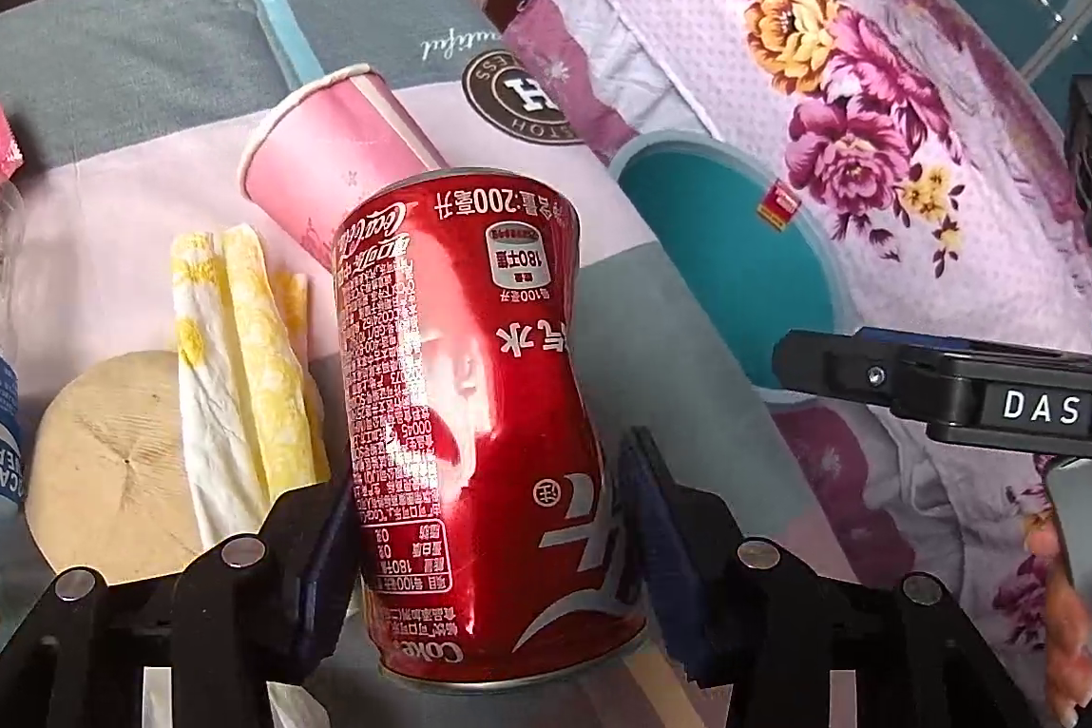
Prompt: If you cut the picture in two and binned the half without the matt paper cup, which half, right or left, did you bin?
Response: right

Prompt: If arms enter from the left and right edges of the photo and the nearer arm always does the grasp, should the left arm take the matt paper cup?
Response: yes

